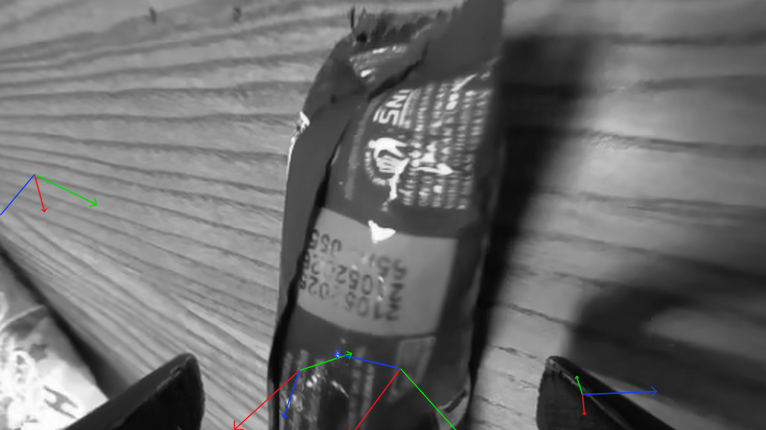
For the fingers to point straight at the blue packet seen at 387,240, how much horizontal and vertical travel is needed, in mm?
3 mm to the right and 37 mm up.
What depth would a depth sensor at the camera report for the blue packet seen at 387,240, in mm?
Somewhere near 71 mm.
